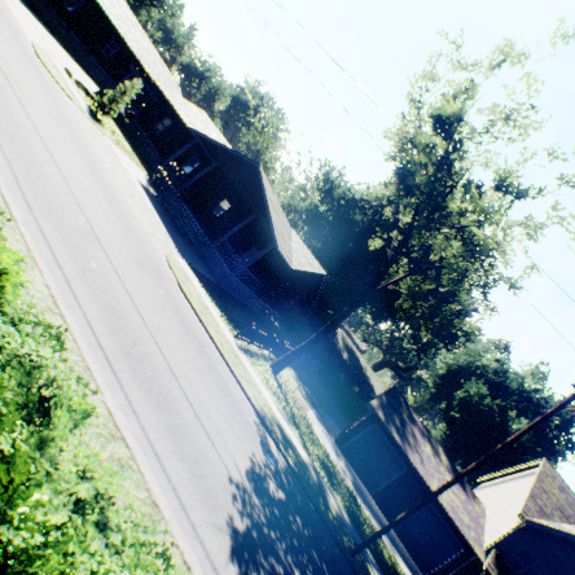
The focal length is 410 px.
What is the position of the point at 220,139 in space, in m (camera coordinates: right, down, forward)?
(-6.32, -14.13, 40.01)

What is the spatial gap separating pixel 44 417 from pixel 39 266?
221 inches

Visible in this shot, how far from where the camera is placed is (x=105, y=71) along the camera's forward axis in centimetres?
4181

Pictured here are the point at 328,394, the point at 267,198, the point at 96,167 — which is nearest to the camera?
the point at 96,167

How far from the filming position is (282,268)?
31351mm

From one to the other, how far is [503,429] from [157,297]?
2085 inches

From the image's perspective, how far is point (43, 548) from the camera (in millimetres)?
2799

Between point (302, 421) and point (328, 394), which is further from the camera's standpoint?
point (328, 394)

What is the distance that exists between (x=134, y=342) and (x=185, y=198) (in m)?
24.2

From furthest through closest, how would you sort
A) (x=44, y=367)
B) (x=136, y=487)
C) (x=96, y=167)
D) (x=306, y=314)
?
(x=306, y=314) → (x=96, y=167) → (x=136, y=487) → (x=44, y=367)

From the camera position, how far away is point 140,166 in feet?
98.3

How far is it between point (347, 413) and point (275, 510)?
39153 millimetres

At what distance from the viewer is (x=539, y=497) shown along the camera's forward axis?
26030mm

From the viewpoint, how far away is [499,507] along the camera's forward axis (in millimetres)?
27969

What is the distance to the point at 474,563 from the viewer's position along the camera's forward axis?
24279 millimetres

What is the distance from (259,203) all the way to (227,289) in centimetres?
608

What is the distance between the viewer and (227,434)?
460 inches

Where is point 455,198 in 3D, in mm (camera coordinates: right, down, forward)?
(10186, -5371, 25007)

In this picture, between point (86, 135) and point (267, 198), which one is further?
point (267, 198)

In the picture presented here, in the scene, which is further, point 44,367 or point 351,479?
point 351,479

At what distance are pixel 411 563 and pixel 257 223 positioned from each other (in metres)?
24.9

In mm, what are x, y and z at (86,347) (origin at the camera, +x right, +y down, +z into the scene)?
(-3958, 1189, 8233)

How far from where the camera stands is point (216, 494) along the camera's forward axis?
8971 millimetres
